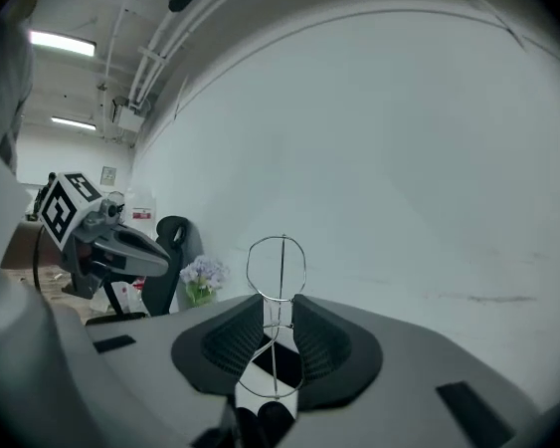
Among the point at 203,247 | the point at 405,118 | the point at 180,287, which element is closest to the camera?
the point at 405,118

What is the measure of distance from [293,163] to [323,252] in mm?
274

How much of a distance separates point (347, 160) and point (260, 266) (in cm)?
41.8

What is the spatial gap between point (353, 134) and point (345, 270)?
1.171ft

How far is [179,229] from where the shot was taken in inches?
30.91

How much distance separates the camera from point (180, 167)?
34.69 inches

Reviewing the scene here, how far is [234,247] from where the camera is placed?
0.56 meters

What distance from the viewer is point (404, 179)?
28.2 cm

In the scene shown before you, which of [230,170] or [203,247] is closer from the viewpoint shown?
[230,170]

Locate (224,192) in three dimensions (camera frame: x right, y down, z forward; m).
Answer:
(-0.234, -0.132, 0.604)

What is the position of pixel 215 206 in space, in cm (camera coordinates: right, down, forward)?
(-28.8, -7.8, 63.7)

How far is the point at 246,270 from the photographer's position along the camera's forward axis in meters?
0.53

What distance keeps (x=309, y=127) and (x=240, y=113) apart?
376 millimetres

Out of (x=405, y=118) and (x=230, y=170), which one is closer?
(x=405, y=118)

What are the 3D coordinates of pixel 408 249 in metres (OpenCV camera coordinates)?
(0.289, 0.057, 0.275)

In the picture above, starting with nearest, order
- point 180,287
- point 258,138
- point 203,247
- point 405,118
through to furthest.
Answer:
point 405,118 < point 258,138 < point 203,247 < point 180,287

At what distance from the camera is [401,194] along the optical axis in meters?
0.29

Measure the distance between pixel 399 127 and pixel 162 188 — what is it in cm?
154.8

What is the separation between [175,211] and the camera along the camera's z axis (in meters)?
0.89

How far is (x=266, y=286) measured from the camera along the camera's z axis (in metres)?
0.48

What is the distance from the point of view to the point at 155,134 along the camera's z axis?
154.7 cm

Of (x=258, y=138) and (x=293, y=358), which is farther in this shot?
(x=258, y=138)

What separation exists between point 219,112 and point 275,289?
900mm
